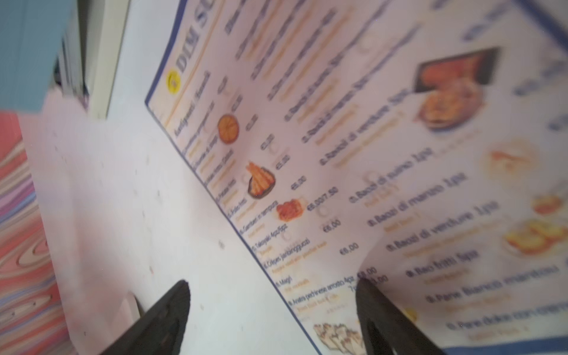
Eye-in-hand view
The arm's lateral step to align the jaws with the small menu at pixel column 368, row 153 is 0.038 m to the right.
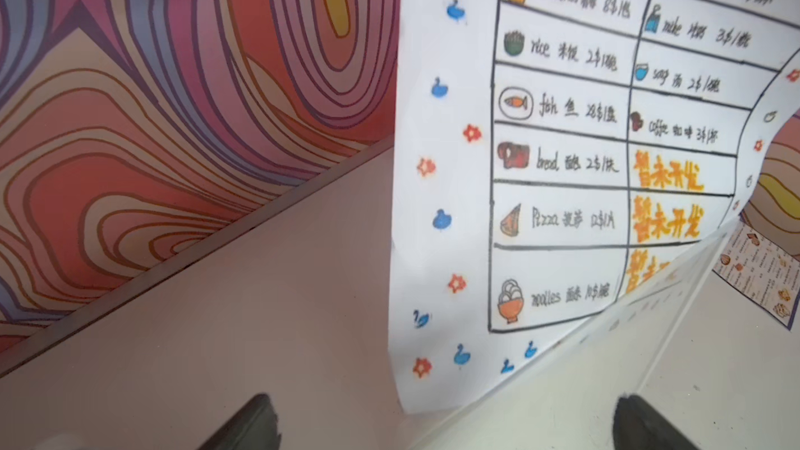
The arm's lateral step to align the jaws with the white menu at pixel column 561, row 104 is 0.042 m to the right.
